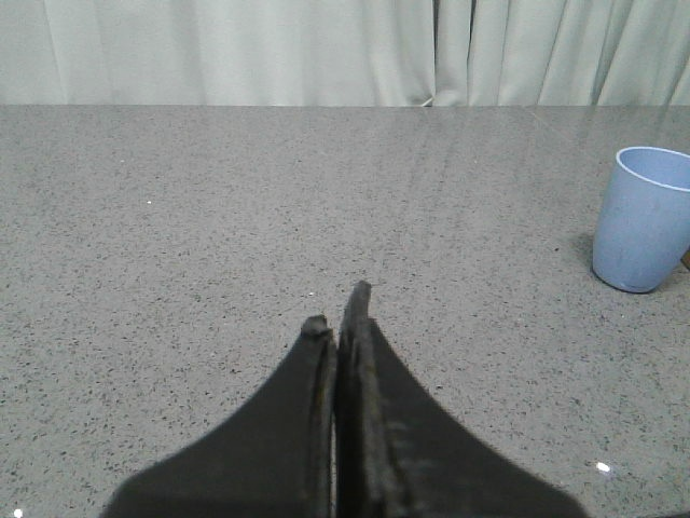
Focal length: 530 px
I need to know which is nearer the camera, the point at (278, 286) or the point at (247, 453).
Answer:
The point at (247, 453)
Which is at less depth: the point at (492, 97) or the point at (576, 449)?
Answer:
The point at (576, 449)
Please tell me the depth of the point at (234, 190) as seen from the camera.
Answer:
Approximately 56.5 centimetres
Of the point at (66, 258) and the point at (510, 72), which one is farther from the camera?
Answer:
The point at (510, 72)
